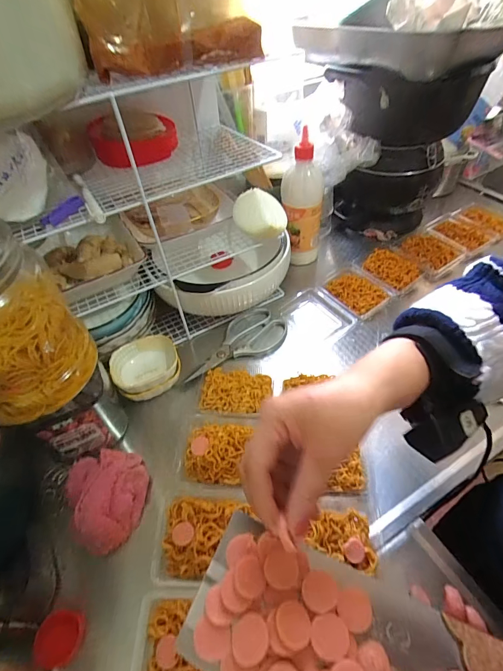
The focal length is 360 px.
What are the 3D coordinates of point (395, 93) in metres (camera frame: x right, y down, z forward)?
(0.215, -0.362, 0.535)

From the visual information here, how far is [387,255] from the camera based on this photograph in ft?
2.161

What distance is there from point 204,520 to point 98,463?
152mm

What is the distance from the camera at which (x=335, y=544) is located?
360mm

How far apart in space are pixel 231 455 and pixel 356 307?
317 millimetres

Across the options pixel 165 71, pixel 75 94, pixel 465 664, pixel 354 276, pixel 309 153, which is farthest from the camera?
pixel 354 276

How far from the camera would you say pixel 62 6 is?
306 millimetres

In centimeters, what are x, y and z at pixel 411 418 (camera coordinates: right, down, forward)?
(12.6, 6.5, 28.1)

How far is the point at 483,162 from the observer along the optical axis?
2.778 ft

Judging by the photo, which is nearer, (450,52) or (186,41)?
(186,41)

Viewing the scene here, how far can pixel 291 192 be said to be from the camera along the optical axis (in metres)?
0.613

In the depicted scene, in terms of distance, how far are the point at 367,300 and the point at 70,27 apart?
0.499 m

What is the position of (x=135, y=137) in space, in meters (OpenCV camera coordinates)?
(-0.151, -0.258, 0.465)

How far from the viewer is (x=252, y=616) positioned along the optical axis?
0.718ft

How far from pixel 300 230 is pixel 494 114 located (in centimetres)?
60.0

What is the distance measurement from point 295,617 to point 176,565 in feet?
0.621

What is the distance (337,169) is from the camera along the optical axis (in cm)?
66.1

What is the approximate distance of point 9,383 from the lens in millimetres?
319

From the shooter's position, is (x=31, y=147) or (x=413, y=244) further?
(x=413, y=244)

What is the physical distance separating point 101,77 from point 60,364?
0.965 ft

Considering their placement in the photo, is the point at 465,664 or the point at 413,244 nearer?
the point at 465,664

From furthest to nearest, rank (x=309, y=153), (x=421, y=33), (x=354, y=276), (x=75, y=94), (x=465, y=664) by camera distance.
(x=354, y=276) > (x=309, y=153) > (x=421, y=33) > (x=75, y=94) > (x=465, y=664)

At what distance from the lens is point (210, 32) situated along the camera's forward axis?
356 mm
